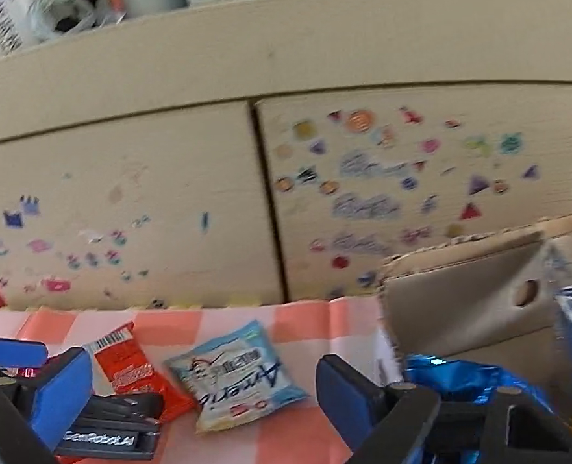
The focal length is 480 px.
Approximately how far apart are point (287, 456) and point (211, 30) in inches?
9.41

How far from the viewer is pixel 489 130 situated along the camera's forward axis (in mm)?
279

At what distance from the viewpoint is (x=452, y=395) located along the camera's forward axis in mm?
187

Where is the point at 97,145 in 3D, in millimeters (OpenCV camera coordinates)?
(-121, -58, 294)

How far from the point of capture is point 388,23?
0.804 feet

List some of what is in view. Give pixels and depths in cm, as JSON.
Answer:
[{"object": "box", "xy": [515, 278], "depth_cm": 25.3}]

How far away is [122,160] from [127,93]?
4.9 cm

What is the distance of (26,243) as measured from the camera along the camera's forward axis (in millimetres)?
349

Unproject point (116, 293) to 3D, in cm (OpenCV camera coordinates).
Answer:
(-13.7, 5.0, 37.6)

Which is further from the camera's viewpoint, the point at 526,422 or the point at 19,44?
the point at 19,44

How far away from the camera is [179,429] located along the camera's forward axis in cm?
26.6

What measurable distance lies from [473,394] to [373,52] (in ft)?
0.598

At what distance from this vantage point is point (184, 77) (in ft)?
0.874

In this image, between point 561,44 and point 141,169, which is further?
point 141,169

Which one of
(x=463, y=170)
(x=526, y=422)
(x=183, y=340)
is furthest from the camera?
(x=183, y=340)

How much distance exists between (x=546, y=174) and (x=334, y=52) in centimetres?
16.4

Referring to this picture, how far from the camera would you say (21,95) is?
0.891 ft

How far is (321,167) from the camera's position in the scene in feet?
0.985
